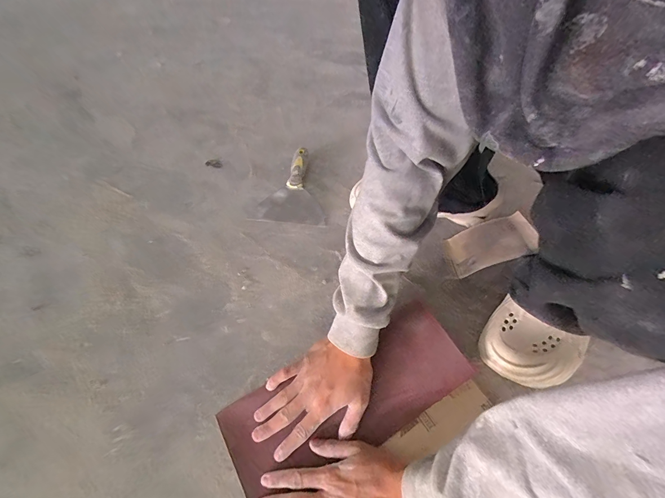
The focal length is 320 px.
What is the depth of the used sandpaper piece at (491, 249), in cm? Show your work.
Edge pixels: (445, 259), (534, 227)
Real size across the line of sight ~ 15.2 cm
Size in pixels = sqrt((534 - 445)**2 + (259 - 227)**2) = 95 px
Depth = focal length * real size / size in pixels = 320 * 15.2 / 95 = 51.2 cm
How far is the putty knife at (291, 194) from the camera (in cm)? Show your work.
Edge pixels: (300, 147), (300, 224)
Real size across the line of sight ~ 15.3 cm
Size in pixels = 224 - 147 = 77 px
Depth = focal length * real size / size in pixels = 320 * 15.3 / 77 = 63.6 cm
